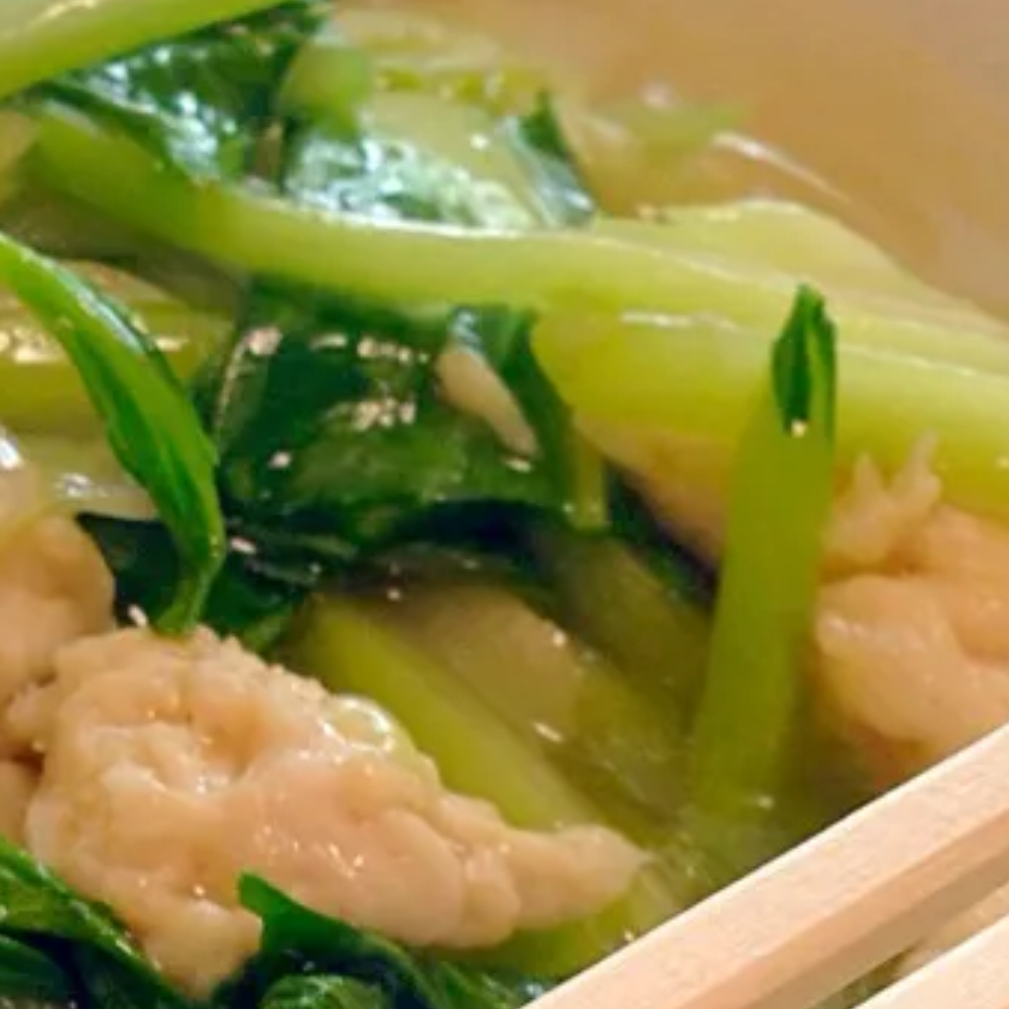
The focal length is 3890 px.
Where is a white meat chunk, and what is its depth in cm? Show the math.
Pixel: (275, 811)
Opposite edges: (13, 721), (620, 894)
Size in pixels = √((620 - 13)² + (894 - 721)²) = 631 px
Real size ≈ 3.9 cm
Distance from the camera = focal length × real size / size in pixels = 3890 × 3.9 / 631 = 24.0 cm
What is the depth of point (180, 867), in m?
0.24
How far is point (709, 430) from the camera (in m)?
0.26
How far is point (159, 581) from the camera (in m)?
0.26
